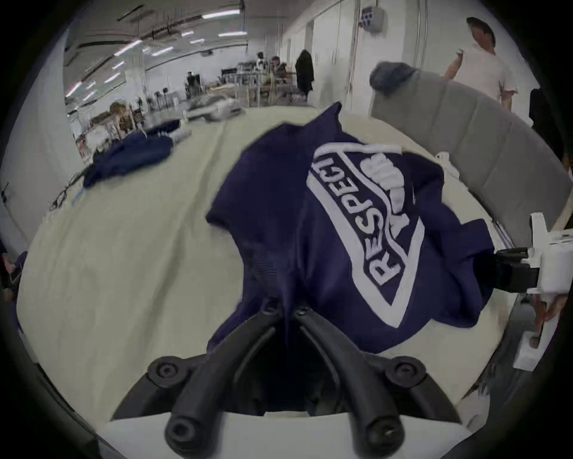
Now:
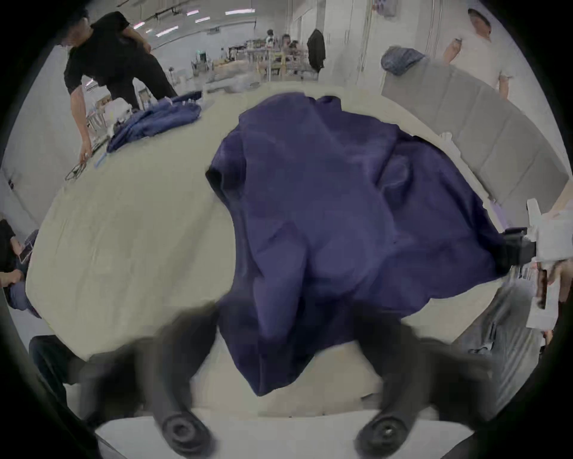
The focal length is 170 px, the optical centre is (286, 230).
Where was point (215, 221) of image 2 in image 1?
[165, 307]
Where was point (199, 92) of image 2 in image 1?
[177, 121]
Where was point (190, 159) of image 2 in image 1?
[149, 212]
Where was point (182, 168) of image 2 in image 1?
[140, 225]
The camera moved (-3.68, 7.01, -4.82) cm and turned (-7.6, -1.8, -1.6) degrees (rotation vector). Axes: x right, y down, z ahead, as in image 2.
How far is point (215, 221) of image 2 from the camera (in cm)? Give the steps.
In image 1: (165, 307)
Lens distortion: too large to triangulate
Estimated depth ≈ 19.9 cm
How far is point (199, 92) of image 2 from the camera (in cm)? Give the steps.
In image 1: (177, 121)
Lens distortion: too large to triangulate
Estimated depth ≈ 46.9 cm
